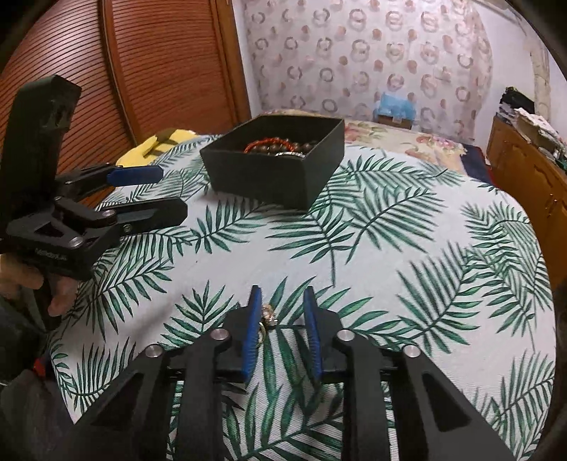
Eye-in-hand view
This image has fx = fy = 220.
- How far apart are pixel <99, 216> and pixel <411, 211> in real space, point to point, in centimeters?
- 25 cm
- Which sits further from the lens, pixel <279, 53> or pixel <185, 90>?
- pixel <279, 53>
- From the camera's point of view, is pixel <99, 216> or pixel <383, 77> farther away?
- pixel <383, 77>
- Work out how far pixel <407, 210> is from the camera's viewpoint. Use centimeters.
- 19 cm
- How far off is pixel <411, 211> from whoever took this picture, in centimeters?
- 19 cm
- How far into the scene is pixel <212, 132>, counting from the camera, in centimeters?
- 115 cm
